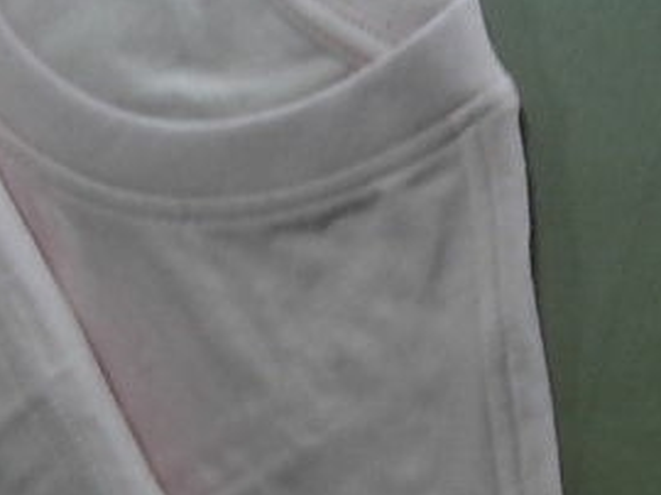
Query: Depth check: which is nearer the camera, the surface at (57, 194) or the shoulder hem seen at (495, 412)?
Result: The shoulder hem seen at (495, 412)
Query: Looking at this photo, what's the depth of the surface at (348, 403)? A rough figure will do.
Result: 22cm
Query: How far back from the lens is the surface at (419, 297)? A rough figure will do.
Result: 22cm
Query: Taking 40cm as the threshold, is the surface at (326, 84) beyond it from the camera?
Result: No
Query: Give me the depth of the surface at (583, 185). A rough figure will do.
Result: 21cm
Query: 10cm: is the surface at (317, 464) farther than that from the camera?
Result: Yes
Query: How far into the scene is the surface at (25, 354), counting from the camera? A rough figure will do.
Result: 24cm
